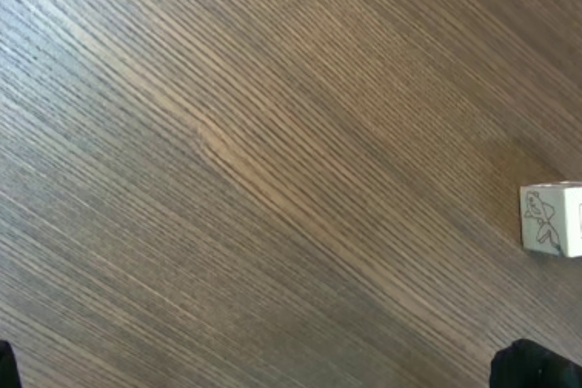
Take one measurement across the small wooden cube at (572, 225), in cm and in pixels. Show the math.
Real size: about 3.2 cm
Opposite edges: (572, 182), (572, 256)
Size in the image = 256 - 182 = 74 px
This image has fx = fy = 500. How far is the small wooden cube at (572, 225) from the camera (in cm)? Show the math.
Depth = focal length * real size / size in the image = 500 * 3.2 / 74 = 21.6 cm
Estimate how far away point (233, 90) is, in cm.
21.2
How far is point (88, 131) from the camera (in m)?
0.202
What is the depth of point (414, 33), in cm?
22.7
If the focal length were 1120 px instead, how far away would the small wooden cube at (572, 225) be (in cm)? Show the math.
Depth = focal length * real size / size in the image = 1120 * 3.2 / 74 = 48.4 cm
